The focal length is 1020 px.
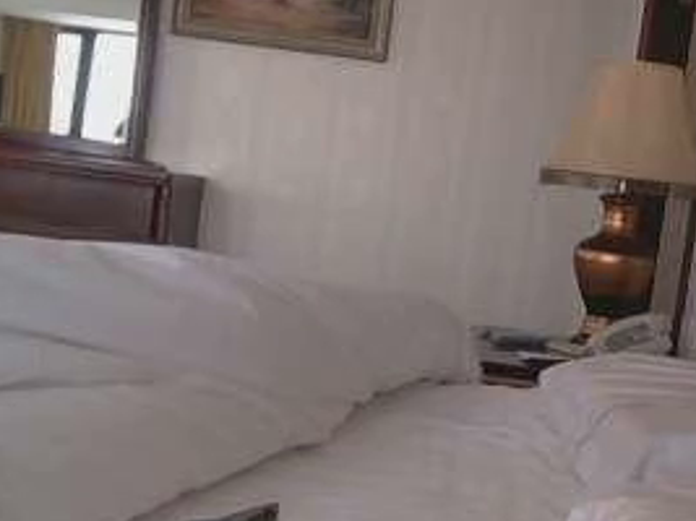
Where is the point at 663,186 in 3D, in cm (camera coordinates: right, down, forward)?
(75.9, -17.8, 239.5)

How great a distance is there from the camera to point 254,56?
3.883 metres

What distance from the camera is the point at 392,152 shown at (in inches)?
152.13

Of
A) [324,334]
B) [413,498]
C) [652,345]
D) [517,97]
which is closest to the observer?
[413,498]

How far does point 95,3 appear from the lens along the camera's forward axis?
12.713ft

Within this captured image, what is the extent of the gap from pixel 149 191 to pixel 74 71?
72.4cm

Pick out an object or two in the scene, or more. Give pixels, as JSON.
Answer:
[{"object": "mirror", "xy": [53, 11]}]

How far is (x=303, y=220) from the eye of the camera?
3905mm

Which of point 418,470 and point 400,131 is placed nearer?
point 418,470

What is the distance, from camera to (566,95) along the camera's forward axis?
3.801 meters

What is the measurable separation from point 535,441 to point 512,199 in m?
2.344

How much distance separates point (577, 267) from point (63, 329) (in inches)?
70.14

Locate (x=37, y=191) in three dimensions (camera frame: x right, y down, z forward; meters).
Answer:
(-1.003, -0.222, 3.493)

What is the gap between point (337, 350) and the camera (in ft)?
4.768

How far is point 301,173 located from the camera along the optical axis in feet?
12.785

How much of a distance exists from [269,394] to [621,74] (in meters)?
1.573

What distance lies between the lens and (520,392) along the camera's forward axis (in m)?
1.961

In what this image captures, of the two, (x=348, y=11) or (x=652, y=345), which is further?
(x=348, y=11)
